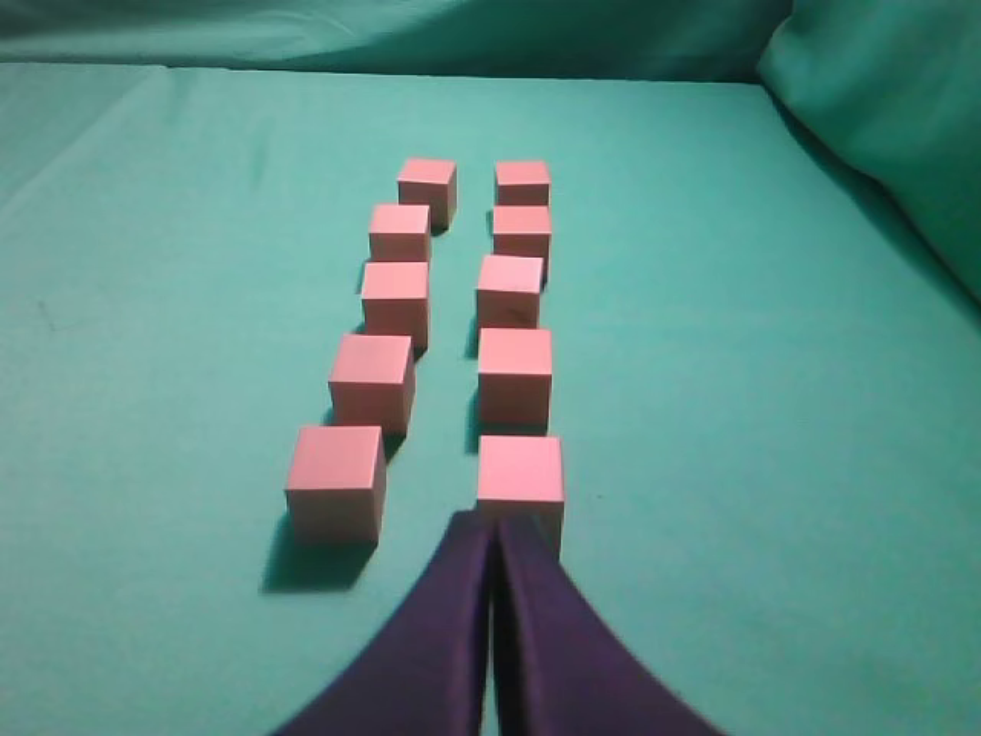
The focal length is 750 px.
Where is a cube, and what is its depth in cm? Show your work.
Position in the image: (334, 483)
Edge pixels: (335, 427), (335, 542)
Size in the image = 542 - 427 = 115 px
Physical size ≈ 4.0 cm
Distance from the camera = focal length × physical size / size in the image = 750 × 4.0 / 115 = 26.1 cm
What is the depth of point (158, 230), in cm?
44.6
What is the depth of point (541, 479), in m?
0.252
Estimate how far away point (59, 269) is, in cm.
41.0
